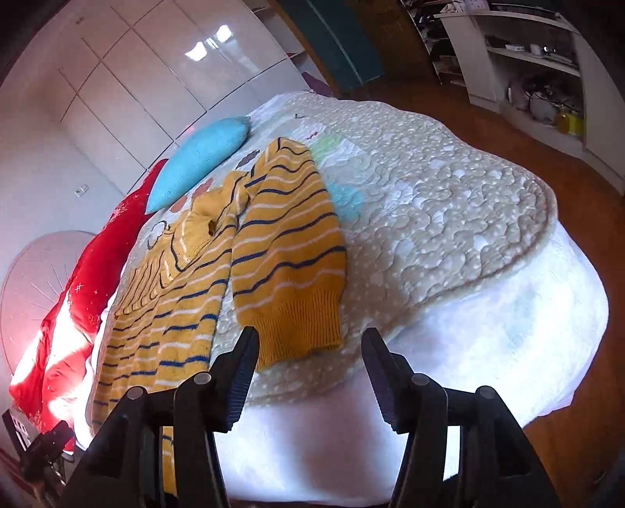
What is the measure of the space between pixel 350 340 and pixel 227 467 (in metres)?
0.15

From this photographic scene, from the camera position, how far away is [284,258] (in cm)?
20.4

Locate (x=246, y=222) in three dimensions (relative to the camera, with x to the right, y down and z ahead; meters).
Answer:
(-0.070, -0.051, 0.258)

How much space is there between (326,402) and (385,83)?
297.3cm

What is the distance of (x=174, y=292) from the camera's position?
293 mm

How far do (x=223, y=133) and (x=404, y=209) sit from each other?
1.990 feet

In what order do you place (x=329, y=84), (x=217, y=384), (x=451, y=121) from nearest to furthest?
(x=217, y=384)
(x=451, y=121)
(x=329, y=84)

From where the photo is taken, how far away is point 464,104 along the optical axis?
3.609 feet

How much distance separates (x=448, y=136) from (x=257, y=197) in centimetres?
23.5

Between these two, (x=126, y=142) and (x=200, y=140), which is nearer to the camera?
(x=200, y=140)

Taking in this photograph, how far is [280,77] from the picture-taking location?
5.222 ft

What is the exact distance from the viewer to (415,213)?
180mm

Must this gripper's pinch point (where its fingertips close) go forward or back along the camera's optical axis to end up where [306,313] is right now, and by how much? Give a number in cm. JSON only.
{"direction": "forward", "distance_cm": 4.1}

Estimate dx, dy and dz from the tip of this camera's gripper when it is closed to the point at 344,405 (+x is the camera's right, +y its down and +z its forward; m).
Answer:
(0.021, 0.049, 0.003)

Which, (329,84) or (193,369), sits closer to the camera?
(193,369)

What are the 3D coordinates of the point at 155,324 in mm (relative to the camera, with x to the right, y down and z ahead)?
(-211, 76, 275)

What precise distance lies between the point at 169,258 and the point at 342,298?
309 millimetres

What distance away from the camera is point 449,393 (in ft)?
0.22

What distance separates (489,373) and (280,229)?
20.8 centimetres

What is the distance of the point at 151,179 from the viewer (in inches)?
39.73

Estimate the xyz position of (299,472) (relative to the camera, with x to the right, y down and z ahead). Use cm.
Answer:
(-0.6, 13.4, 11.6)

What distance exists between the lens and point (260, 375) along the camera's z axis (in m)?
0.17

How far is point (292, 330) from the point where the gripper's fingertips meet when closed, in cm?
4.1

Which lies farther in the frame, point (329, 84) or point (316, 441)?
point (329, 84)

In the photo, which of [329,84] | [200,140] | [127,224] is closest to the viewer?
[200,140]

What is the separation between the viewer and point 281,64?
4.925ft

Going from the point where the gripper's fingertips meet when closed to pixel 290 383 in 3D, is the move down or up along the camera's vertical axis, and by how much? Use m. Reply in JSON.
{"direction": "down", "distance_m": 0.044}
